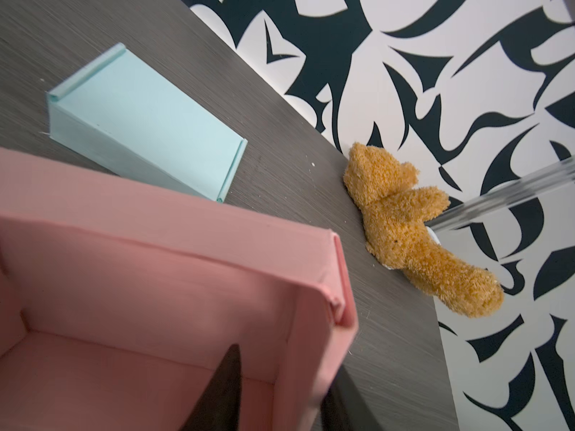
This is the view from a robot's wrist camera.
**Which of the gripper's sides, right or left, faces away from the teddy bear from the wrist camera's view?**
left

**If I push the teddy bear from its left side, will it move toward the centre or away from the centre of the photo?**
away from the centre

